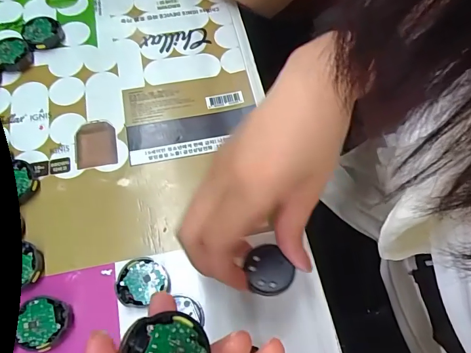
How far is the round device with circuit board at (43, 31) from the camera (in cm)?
32.2
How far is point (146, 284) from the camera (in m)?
0.232
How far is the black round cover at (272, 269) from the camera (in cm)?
21.5
